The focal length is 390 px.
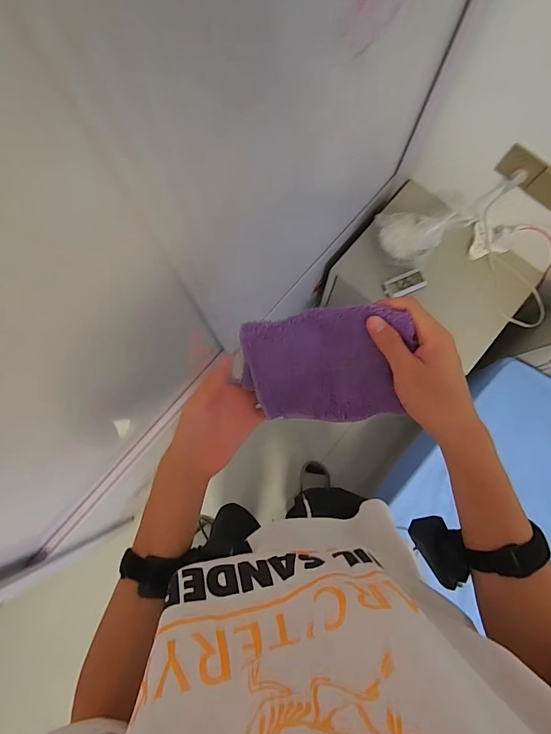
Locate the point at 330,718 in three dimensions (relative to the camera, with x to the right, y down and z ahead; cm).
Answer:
(3.0, 19.3, 21.1)

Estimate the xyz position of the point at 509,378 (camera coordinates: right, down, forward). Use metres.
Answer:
(0.637, 0.032, 1.050)

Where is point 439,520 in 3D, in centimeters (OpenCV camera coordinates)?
(16.2, 15.1, 38.0)

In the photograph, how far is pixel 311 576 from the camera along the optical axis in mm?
332

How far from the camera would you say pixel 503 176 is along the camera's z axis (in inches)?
36.85

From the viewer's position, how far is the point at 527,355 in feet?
3.50

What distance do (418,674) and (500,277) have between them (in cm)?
109.2

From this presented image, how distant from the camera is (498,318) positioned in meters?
1.07

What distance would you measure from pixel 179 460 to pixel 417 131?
96.1cm

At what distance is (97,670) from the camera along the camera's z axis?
13.78 inches

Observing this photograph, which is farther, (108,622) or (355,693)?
(108,622)

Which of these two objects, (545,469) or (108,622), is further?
(545,469)

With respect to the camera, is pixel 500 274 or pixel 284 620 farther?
pixel 500 274

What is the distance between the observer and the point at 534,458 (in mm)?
1035

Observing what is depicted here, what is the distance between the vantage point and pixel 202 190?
0.45 metres

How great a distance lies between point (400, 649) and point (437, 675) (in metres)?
0.03

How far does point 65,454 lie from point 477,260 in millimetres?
1186

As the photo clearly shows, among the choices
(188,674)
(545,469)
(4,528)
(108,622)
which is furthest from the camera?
(545,469)

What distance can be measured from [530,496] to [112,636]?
3.564ft

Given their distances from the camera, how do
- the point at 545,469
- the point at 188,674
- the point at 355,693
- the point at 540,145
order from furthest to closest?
the point at 545,469 → the point at 540,145 → the point at 188,674 → the point at 355,693

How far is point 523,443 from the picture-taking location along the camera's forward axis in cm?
104.2

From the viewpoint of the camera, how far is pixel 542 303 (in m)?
1.07
